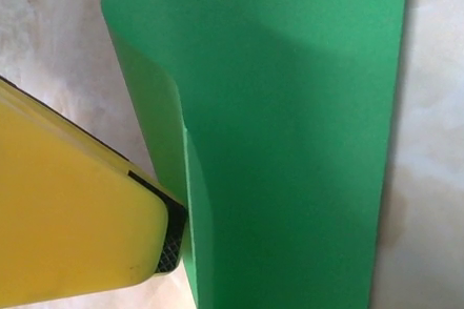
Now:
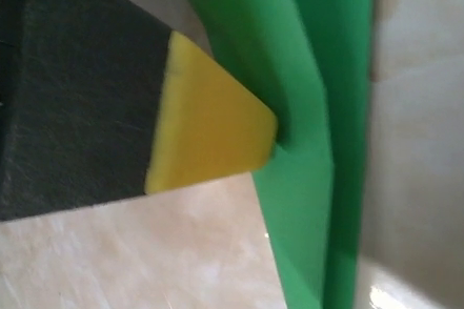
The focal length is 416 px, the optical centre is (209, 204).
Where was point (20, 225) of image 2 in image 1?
out of view
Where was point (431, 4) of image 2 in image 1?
[452, 247]
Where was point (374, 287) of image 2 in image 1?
out of view
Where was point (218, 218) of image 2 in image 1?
out of view
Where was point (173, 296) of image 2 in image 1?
out of view
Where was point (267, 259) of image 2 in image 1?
out of view
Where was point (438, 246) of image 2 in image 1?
out of view
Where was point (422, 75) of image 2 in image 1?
out of view
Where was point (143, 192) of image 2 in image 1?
moved
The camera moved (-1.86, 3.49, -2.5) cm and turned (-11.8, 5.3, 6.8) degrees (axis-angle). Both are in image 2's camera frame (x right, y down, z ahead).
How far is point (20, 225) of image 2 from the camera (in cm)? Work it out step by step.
In image 1: out of view, so can't triangulate
Depth ≈ 26.7 cm
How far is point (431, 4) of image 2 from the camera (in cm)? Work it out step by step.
In image 1: (452, 247)
Lens distortion: small
Without the rotation = (452, 247) rotated by (11.8, -5.3, -6.8) degrees = (403, 135)
Disparity in y = 135 - 4 = 131 px
Pixels from centre = 135 - 204 = -69 px
Depth = (focal length × move down - pixels from centre × move ahead) / disparity = (416 × 3.49 - (-69) × (-2.5)) / 131 = (1451.84 - 172.5) / 131 = 1279.34 / 131 = 9.8 cm
